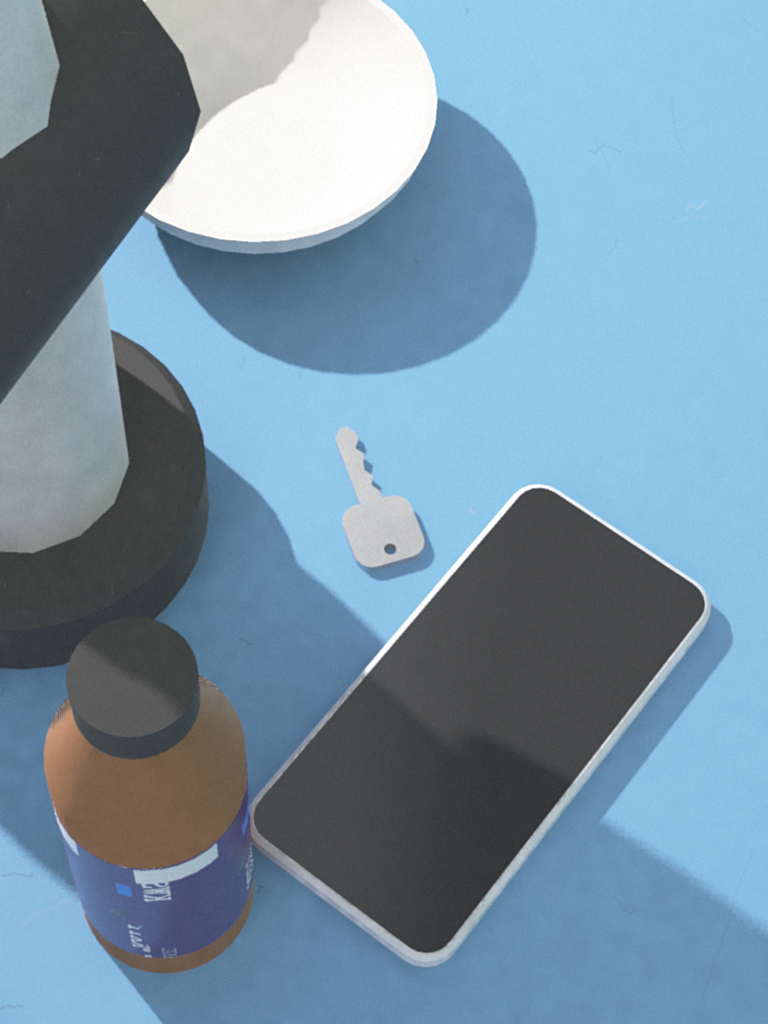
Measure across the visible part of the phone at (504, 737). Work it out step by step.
Actual span ≈ 7.3 cm
Edges: (385, 645), (576, 792)
Span in the image = √((576 - 385)² + (792 - 645)²) = 241 px
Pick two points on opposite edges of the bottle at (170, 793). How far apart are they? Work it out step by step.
Actual span ≈ 4.8 cm
Edges: (52, 801), (247, 788)
Span in the image = √((247 - 52)² + (801 - 788)²) = 195 px
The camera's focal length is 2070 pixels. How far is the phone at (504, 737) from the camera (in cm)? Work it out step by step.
Distance from the camera = focal length × actual span / span in the image = 2070 × 7.3 / 241 = 62.7 cm
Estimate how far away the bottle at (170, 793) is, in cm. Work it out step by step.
Distance from the camera = focal length × actual span / span in the image = 2070 × 4.8 / 195 = 51.0 cm
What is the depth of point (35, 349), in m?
0.499
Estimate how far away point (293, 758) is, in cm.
61.3
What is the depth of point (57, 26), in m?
0.482
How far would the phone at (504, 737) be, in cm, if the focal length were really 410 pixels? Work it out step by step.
Distance from the camera = focal length × actual span / span in the image = 410 × 7.3 / 241 = 12.4 cm
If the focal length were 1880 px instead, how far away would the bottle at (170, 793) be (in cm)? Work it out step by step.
Distance from the camera = focal length × actual span / span in the image = 1880 × 4.8 / 195 = 46.3 cm
